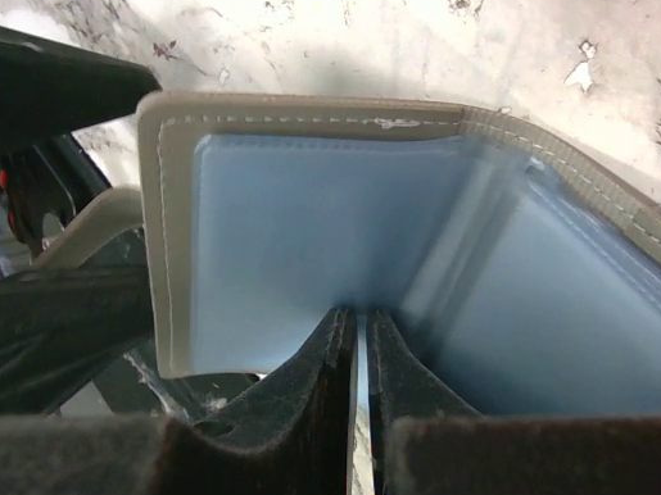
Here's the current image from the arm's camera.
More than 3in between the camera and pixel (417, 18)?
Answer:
yes
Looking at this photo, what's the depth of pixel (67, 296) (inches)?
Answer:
~4.7in
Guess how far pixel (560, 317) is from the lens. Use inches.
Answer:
~4.4in
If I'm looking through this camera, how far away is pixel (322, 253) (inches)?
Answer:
~5.0in
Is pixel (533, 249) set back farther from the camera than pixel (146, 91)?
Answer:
no
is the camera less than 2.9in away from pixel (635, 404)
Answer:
no
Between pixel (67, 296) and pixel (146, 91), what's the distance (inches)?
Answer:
~2.8in
